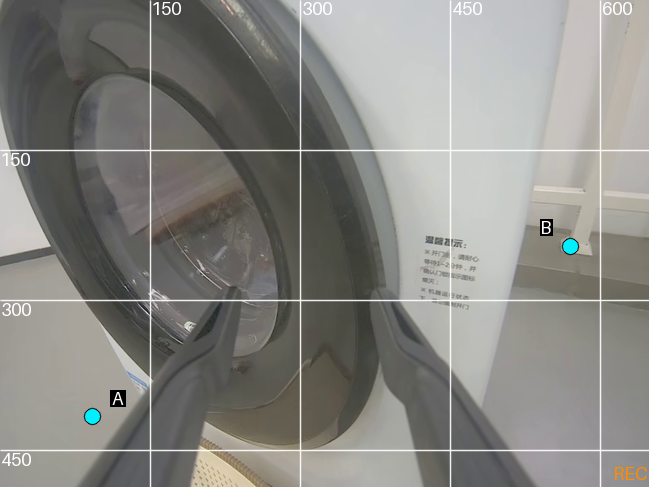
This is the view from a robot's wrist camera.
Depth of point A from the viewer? 65.6 cm.
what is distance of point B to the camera 100.0 cm.
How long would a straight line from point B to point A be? 131.9 cm.
